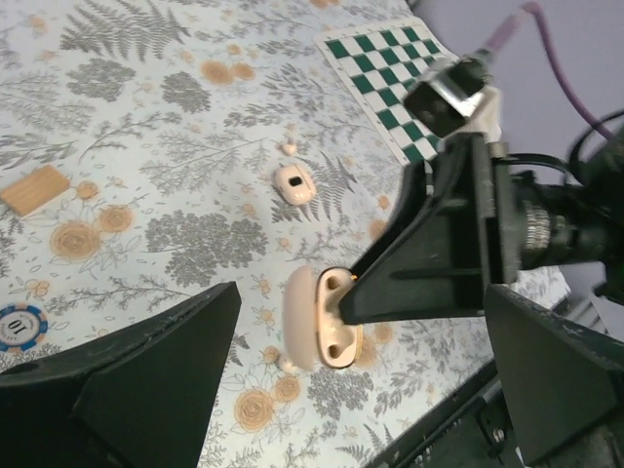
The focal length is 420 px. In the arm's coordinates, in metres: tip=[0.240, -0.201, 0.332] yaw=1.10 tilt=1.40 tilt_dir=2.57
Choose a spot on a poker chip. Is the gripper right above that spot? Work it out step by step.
Poker chip: pixel (18, 326)
Going straight down, the gripper lands at: (181, 397)
Offset right in the image ≈ -0.141 m
Offset up in the image ≈ 0.045 m
Image right, in the arm's axes = (cos(yaw), sin(yaw)) = (cos(1.10), sin(1.10)) = (0.454, 0.891)
Image up, in the arm's axes = (-sin(yaw), cos(yaw)) = (-0.891, 0.454)
Move = offset right × image right + offset up × image up = -0.141 × (0.454, 0.891) + 0.045 × (-0.891, 0.454) = (-0.104, -0.105) m
Goal = tip + move = (0.240, -0.201) + (-0.104, -0.105) = (0.136, -0.306) m
Length of the move = √((-0.104)² + (-0.105)²) = 0.148 m
Lined up (within 0.02 m)? 0.148 ≥ 0.02, so no
